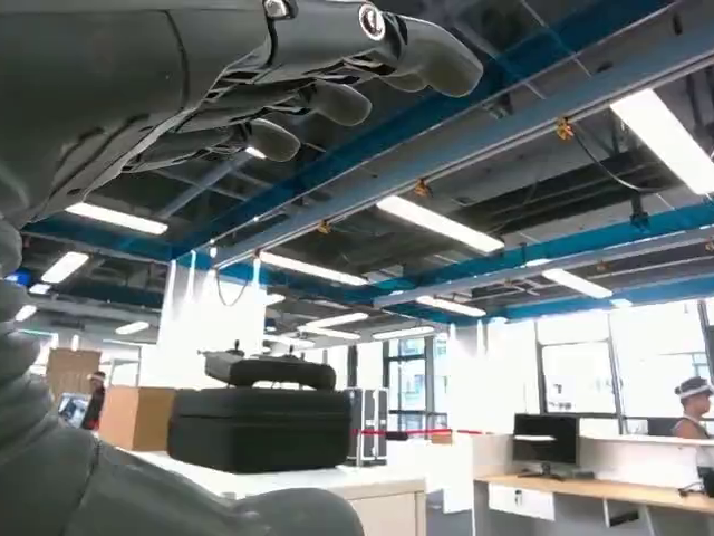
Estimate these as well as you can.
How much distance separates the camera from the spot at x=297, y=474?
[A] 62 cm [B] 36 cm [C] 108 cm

[A] 62 cm

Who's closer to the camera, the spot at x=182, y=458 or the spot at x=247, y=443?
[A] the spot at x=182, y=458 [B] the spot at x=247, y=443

[B] the spot at x=247, y=443

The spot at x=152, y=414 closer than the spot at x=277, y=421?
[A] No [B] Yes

[A] No

